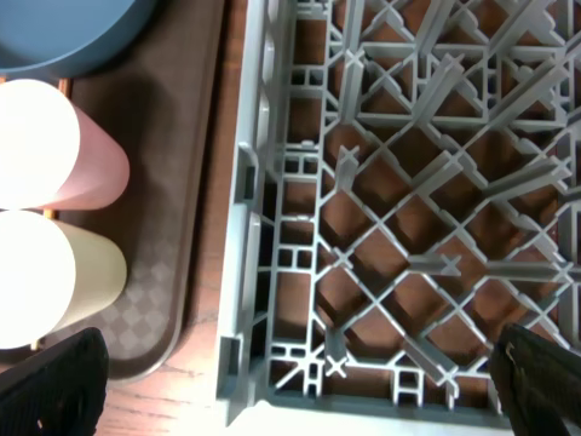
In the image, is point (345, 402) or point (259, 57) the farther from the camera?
point (345, 402)

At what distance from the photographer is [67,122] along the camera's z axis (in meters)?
0.225

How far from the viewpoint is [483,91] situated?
0.911ft

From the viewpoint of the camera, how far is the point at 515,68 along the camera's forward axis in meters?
0.277

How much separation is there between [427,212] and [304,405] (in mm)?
158

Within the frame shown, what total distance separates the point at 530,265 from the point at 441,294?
0.061m

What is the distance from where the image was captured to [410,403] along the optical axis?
263 mm

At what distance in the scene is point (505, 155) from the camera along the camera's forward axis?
0.283m

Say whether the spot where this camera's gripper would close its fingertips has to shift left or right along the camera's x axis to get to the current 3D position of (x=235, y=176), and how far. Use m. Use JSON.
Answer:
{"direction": "left", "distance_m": 0.028}

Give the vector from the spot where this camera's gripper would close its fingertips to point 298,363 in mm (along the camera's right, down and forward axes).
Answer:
(5, 66, 175)

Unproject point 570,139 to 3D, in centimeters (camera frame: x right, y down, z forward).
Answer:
(19.5, -5.4, 26.9)

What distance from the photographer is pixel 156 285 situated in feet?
0.965

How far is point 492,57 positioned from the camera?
11.09 inches

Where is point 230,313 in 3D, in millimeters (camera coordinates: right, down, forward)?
(-29, 46, 190)

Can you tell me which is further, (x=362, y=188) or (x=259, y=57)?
(x=362, y=188)

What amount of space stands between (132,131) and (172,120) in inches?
1.31

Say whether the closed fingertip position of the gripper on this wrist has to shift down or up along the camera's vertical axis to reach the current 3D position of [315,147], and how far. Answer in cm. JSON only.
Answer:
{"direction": "up", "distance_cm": 8.5}

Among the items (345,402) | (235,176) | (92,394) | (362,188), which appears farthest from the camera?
(362,188)

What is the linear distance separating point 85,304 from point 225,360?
0.344 ft

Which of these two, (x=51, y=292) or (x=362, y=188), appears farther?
(x=362, y=188)

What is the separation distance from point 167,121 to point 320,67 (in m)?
0.126

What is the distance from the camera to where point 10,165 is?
22.7 centimetres

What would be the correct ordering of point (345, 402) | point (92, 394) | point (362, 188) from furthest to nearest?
point (362, 188) → point (345, 402) → point (92, 394)

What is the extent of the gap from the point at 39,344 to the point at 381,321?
0.840ft

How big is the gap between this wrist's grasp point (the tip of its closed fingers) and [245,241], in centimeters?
10.7

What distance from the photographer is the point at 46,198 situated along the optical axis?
0.732ft

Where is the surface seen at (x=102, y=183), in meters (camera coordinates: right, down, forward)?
(-0.126, -0.023, 0.264)
